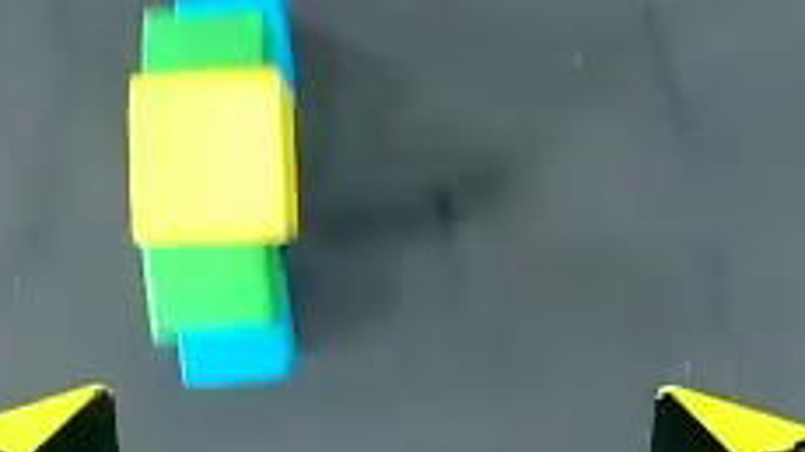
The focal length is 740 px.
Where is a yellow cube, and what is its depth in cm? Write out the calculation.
Location: (215, 131)
Endpoints: (210, 72), (215, 244)
Span in the image = √((215 − 210)² + (244 − 72)²) = 172 px
Real span ≈ 3.2 cm
Depth = focal length × real span / span in the image = 740 × 3.2 / 172 = 13.8 cm
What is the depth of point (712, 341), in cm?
22.4
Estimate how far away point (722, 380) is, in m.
0.222
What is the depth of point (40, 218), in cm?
21.7
